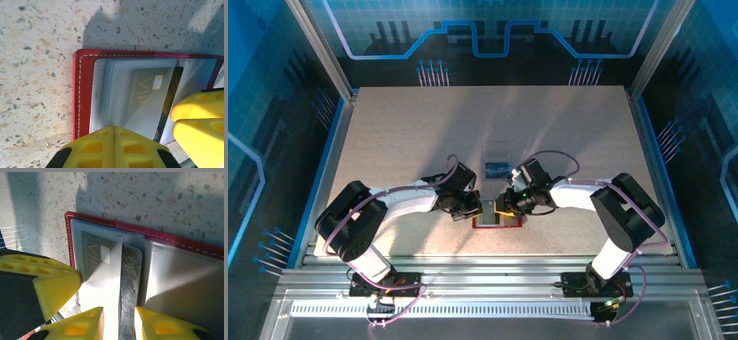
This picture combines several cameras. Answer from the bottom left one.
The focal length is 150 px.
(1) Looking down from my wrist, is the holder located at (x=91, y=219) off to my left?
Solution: Yes.
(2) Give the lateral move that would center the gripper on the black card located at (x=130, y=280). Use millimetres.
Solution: 7 mm right.
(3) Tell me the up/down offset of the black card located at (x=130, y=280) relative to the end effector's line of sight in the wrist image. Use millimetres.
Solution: 21 mm up.
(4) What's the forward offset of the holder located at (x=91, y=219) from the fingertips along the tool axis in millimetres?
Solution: 45 mm.
